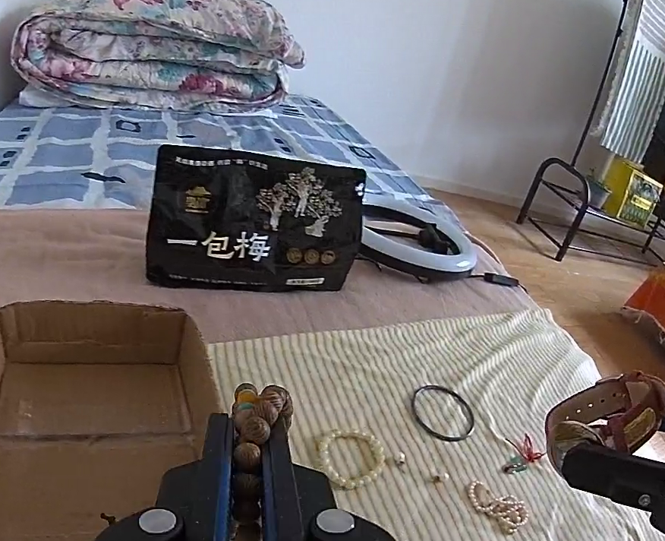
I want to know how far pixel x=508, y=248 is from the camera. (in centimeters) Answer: 184 centimeters
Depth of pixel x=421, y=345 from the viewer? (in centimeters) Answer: 52 centimeters
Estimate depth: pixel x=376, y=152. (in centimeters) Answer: 124 centimeters
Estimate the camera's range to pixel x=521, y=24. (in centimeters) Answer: 181 centimeters
